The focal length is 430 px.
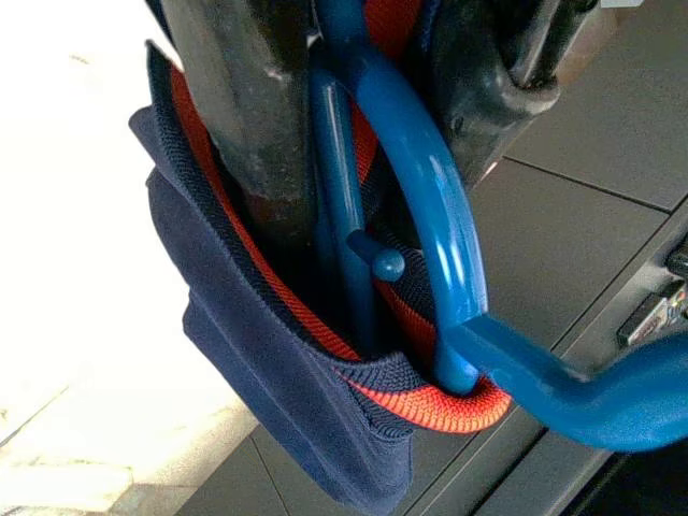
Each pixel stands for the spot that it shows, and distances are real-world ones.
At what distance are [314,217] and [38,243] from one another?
0.80 m

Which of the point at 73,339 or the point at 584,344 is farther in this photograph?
the point at 73,339

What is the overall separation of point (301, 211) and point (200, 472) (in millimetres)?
1239

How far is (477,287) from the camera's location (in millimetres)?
69

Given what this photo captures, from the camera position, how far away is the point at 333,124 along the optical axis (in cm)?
7.1

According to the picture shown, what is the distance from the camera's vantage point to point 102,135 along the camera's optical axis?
2.230 feet

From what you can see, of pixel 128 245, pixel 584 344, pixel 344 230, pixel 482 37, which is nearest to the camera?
pixel 482 37

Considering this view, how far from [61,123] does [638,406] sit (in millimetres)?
785

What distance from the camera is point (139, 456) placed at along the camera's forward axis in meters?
1.00

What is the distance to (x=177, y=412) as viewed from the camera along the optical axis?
1.00m

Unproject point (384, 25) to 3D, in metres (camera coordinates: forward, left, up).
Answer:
(0.078, -0.007, 0.043)

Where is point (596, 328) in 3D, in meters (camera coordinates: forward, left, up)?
(0.637, -0.378, -0.099)

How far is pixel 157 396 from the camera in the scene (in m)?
0.95

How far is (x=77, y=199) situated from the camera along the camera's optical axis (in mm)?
704

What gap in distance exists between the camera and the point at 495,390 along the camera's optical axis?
82 mm

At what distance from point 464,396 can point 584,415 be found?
0.02 m

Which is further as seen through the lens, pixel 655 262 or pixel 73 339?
pixel 73 339

